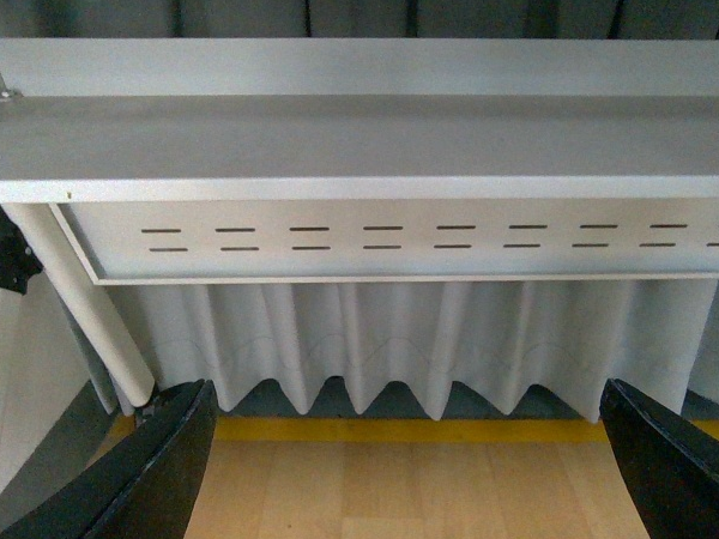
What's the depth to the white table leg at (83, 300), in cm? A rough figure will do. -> 59
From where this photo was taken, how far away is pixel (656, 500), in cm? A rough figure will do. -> 8
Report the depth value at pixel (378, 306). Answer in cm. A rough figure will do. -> 76
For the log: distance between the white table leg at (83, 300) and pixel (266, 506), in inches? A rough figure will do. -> 15
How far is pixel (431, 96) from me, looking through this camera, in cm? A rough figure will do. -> 55
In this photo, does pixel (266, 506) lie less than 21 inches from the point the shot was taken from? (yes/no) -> no
